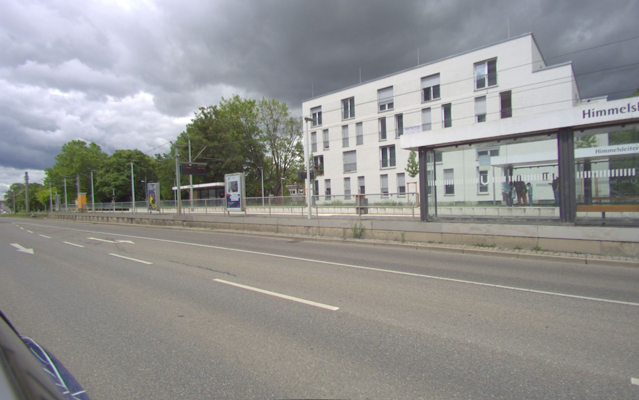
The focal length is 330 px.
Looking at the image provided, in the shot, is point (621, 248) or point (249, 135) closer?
point (621, 248)

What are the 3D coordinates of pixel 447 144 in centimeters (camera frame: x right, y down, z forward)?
(382, -152, 954)

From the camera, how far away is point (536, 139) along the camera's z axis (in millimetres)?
8912

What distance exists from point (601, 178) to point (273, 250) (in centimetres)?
898

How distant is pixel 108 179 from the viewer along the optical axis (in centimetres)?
7694

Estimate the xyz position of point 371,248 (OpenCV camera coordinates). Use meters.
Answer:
(1.84, 1.56, 10.77)

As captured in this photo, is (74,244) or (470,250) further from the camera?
(74,244)

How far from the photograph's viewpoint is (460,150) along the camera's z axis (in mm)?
9477

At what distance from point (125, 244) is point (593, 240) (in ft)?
54.4

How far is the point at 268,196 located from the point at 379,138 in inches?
1041

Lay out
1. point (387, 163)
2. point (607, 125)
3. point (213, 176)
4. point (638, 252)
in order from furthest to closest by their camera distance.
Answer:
point (213, 176) > point (387, 163) > point (607, 125) > point (638, 252)

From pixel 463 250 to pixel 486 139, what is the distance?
296 cm

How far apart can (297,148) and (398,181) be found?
1091 inches

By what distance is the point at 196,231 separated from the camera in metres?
18.9

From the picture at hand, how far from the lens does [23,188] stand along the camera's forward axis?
63.1 meters

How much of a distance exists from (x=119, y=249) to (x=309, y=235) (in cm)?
742

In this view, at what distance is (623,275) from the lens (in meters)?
6.42

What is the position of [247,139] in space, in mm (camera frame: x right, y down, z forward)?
(-10992, -9507, 54386)

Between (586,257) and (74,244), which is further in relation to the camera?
(74,244)

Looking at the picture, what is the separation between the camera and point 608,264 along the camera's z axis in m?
7.01

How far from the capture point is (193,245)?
1365cm

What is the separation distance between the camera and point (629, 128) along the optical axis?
27.3 ft

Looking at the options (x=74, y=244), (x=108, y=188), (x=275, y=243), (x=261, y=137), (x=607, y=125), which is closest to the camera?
(x=607, y=125)
